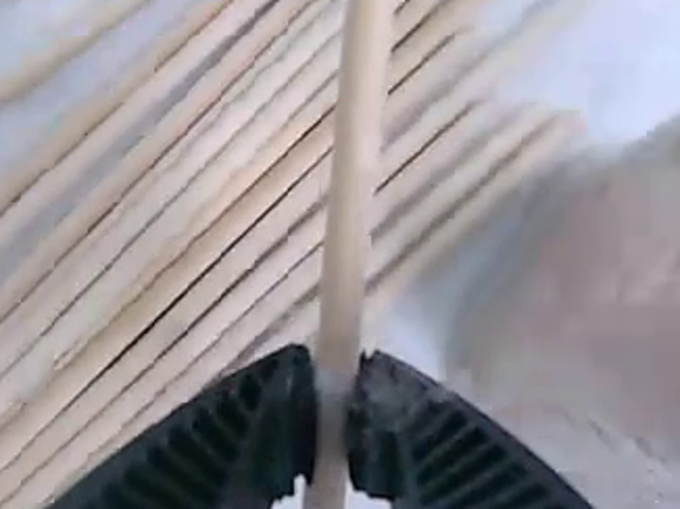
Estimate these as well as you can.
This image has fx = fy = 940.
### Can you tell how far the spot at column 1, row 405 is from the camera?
roughly 19.5cm

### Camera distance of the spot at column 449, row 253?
roughly 21.3cm

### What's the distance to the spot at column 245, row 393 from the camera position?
roughly 12.7cm

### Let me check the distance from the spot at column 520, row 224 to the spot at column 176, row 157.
roughly 7.9cm

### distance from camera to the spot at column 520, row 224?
roughly 21.4cm

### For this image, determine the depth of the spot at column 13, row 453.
roughly 19.5cm

